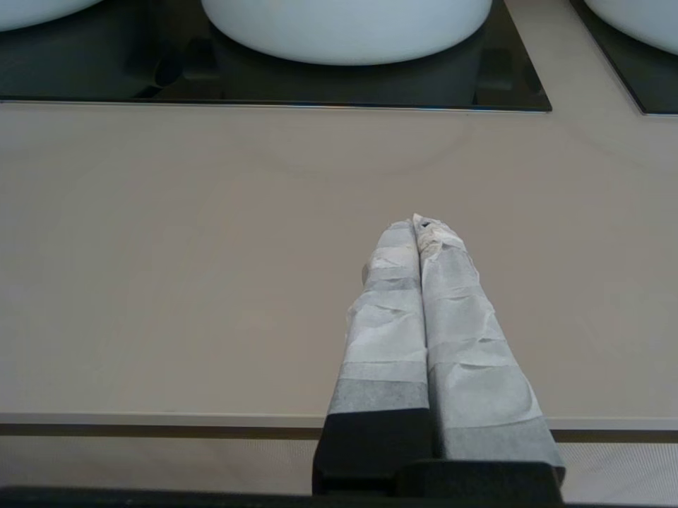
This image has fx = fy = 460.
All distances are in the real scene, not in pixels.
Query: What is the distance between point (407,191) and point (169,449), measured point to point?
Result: My estimate is 21.4 cm.
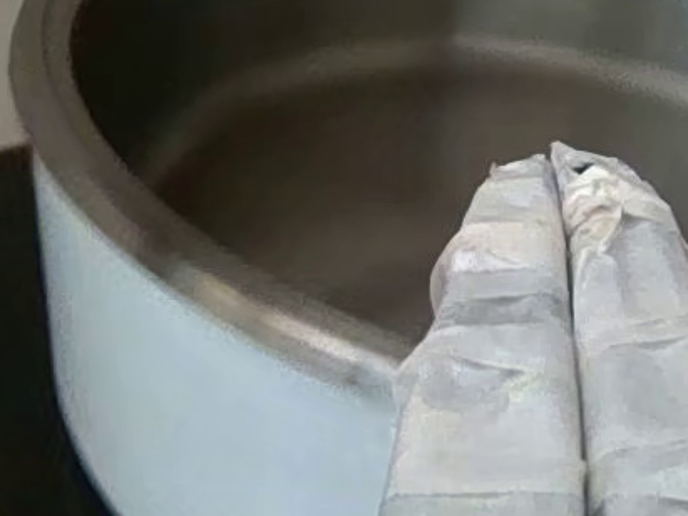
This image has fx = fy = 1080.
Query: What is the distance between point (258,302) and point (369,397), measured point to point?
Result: My estimate is 2.7 cm.
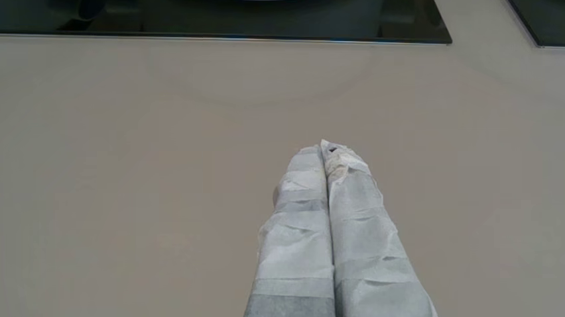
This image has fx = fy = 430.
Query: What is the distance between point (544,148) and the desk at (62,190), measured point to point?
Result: My estimate is 33.9 cm.
